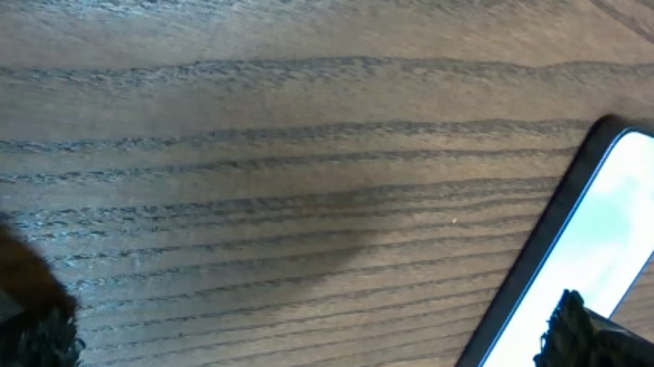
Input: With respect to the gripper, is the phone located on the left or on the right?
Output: right
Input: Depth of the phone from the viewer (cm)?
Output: 16.4 centimeters
